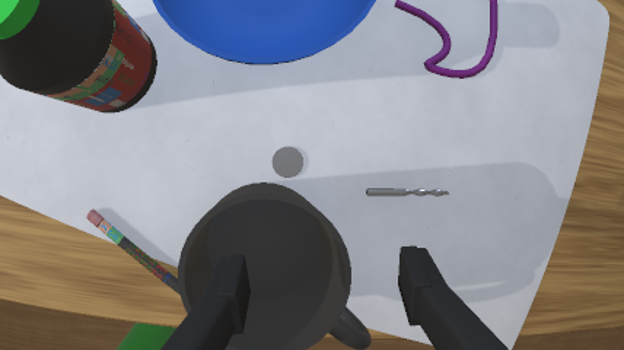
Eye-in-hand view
Which of the drill bit or the pencil is nearest the gripper's fingertips?
A. the pencil B. the drill bit
B. the drill bit
Give me the fingertip distance to the bottle at pixel (60, 34).
A. 146 millimetres B. 318 millimetres C. 693 millimetres
A. 146 millimetres
Say how far the tool tip is from the coin at pixel (287, 162).
A. 49 millimetres B. 73 millimetres C. 109 millimetres
C. 109 millimetres
How far is pixel (29, 85) displaced vertically from the end effector's aim, in the end effector frame?
A. 82 millimetres down B. 82 millimetres up
B. 82 millimetres up
Find the gripper displacement, left-right and up-down in the camera view, that aligns it with pixel (528, 156).
A. 159 millimetres to the right; 7 millimetres up B. 159 millimetres to the left; 7 millimetres up
A. 159 millimetres to the right; 7 millimetres up
